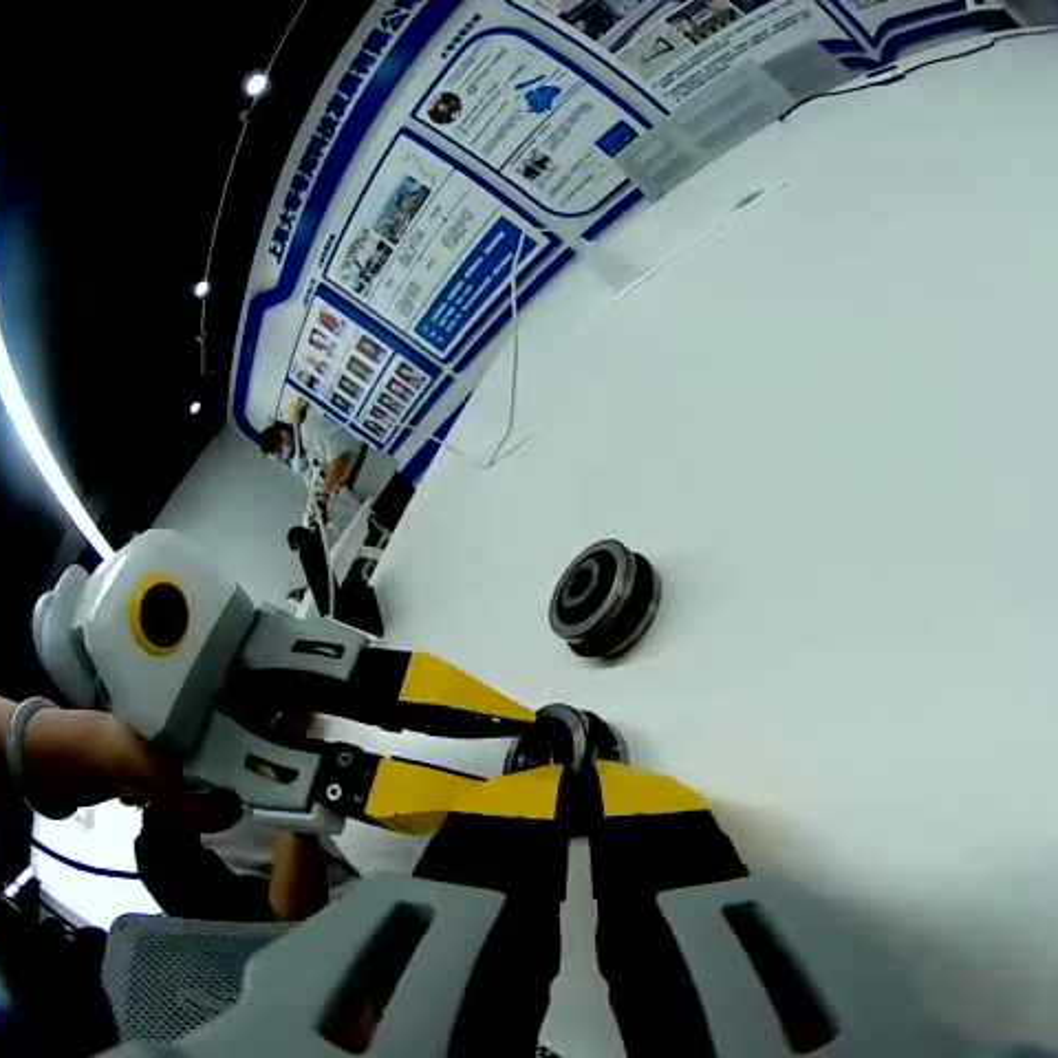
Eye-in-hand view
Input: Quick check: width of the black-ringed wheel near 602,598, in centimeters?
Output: 4.1 cm
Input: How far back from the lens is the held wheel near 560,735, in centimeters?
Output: 13.4 cm
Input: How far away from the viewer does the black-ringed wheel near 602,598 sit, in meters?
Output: 0.157 m
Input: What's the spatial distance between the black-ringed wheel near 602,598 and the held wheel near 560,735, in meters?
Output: 0.048 m
